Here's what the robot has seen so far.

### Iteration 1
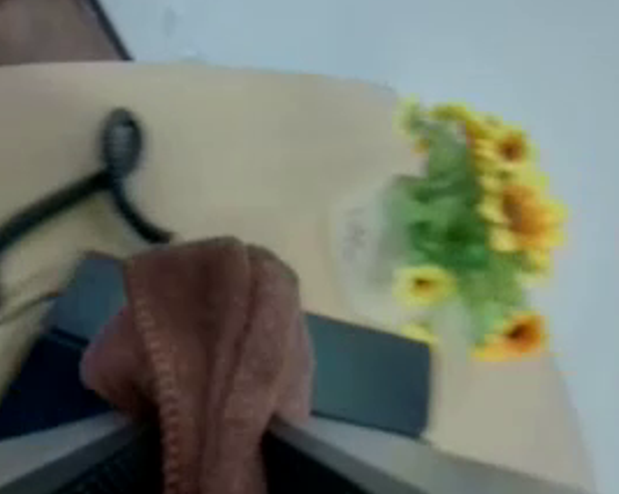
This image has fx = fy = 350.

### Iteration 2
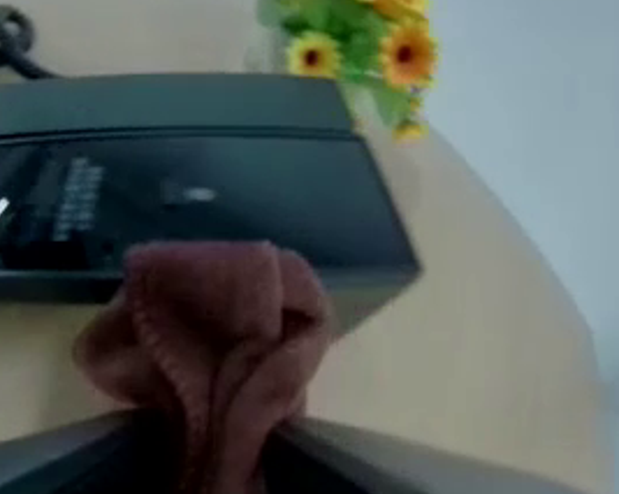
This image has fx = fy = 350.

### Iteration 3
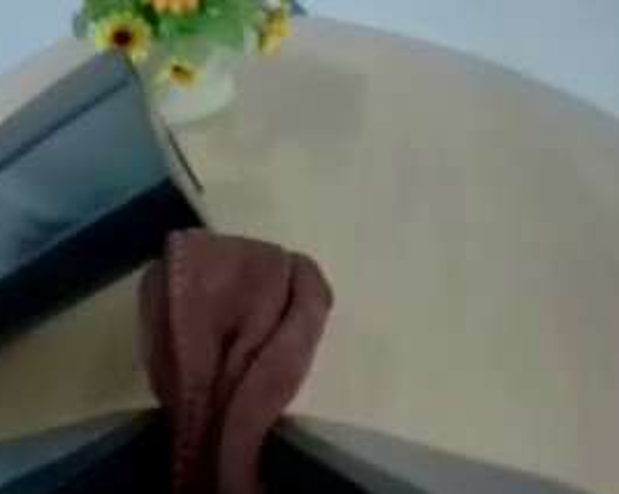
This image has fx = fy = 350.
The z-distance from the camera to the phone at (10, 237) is 8.8 cm.
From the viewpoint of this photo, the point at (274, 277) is 10.4 cm away.
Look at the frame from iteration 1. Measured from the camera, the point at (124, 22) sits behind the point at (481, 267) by 95.0 cm.
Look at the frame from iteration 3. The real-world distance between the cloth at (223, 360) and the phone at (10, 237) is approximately 8.3 cm.
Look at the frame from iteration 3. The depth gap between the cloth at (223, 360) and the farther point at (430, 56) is 43.1 cm.
